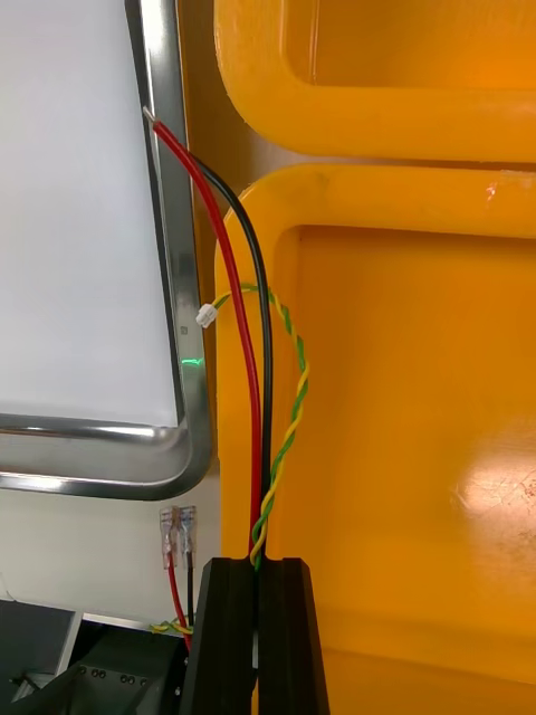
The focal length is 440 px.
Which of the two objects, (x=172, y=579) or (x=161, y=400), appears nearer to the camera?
(x=161, y=400)

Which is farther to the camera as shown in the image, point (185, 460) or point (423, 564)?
point (423, 564)

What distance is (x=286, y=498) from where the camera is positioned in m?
0.236

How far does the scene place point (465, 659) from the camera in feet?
0.879

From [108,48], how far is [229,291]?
111 mm

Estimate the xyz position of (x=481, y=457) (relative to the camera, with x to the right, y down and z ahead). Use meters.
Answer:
(0.107, 0.048, 0.210)

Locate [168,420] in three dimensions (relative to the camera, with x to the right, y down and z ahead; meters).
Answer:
(-0.046, 0.032, 0.223)

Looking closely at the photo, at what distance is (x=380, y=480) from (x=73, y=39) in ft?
0.755

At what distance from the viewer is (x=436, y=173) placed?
4.12 inches

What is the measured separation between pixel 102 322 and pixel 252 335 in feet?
0.341

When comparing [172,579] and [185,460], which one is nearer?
[185,460]

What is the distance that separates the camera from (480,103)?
9.7 cm

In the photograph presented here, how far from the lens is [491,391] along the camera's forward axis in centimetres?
19.5

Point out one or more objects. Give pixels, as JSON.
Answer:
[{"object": "yellow-green twisted cable", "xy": [298, 393]}]

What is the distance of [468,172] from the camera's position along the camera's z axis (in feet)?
0.340

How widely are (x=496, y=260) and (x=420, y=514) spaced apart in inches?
5.21

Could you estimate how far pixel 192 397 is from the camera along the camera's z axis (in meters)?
0.184

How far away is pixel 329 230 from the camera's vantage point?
177 mm
